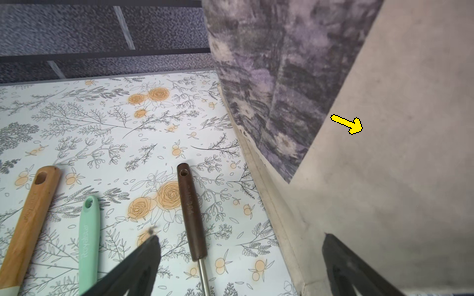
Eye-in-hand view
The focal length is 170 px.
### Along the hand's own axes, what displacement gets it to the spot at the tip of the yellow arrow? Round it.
It's 6 centimeters right, 6 centimeters up and 2 centimeters forward.

